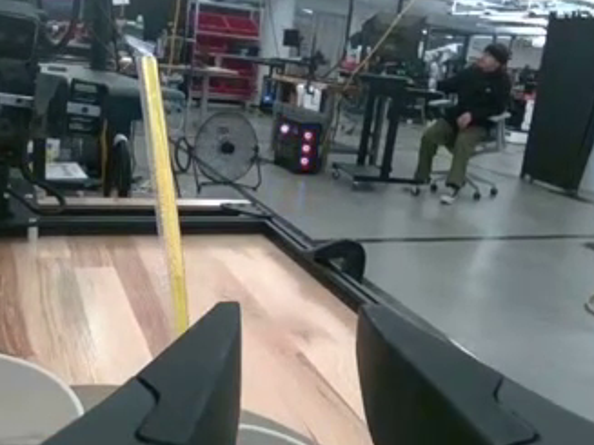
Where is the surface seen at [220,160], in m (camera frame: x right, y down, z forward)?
(-0.520, -0.413, 3.930)

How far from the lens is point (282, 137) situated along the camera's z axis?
472.1cm

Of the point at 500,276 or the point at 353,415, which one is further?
the point at 500,276

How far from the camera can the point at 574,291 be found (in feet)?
11.59

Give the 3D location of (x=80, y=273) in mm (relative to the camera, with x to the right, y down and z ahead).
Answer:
(-234, 55, 617)

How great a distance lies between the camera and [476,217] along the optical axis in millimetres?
4466

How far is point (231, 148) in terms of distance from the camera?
397.0 cm

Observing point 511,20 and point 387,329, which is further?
point 511,20

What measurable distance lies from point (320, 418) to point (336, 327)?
0.529ft

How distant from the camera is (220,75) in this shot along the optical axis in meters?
5.00

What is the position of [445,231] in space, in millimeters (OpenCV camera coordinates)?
(994, 62, 4082)

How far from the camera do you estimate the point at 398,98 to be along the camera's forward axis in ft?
14.80

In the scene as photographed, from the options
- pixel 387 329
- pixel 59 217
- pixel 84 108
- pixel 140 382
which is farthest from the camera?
pixel 59 217

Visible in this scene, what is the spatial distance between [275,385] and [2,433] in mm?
214

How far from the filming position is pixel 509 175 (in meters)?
5.81

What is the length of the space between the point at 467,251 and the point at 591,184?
2.04 m

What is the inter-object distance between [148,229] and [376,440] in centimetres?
71.0

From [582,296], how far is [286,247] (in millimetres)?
3181

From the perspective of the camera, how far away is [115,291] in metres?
0.58

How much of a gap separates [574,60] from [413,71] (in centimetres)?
155.9

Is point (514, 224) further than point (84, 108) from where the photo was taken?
Yes

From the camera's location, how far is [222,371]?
7.7 cm

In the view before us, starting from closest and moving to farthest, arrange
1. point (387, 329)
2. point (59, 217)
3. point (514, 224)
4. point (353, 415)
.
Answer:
point (387, 329)
point (353, 415)
point (59, 217)
point (514, 224)
